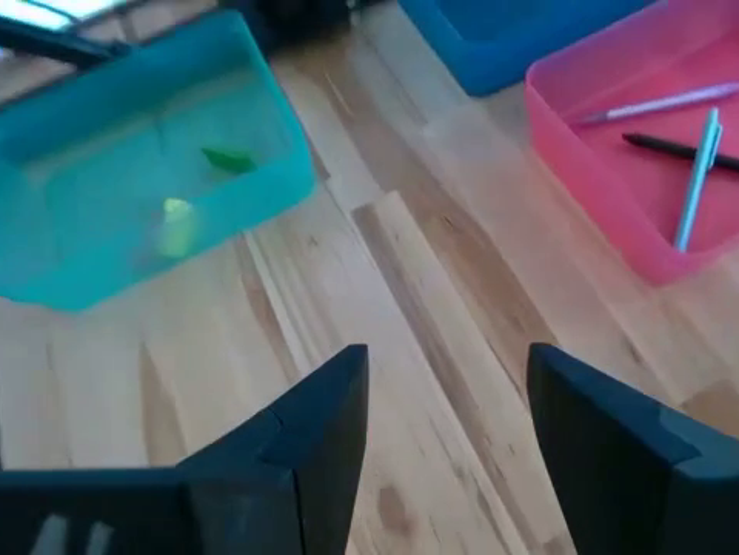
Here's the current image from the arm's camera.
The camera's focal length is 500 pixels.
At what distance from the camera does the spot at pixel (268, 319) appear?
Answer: I'd estimate 39.3 cm.
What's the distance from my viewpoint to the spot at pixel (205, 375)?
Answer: Estimated at 38.4 cm.
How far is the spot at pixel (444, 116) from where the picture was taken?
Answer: About 44.5 cm from the camera.
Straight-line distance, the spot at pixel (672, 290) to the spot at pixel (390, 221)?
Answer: It comes to 21.8 cm.
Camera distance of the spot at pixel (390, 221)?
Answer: It's about 41.0 cm away.
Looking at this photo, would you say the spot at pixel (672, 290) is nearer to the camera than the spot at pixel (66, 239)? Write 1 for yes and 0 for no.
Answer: 1
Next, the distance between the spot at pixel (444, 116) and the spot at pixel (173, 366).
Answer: Estimated: 30.8 cm.
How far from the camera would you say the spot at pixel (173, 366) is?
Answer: Around 39.3 cm.
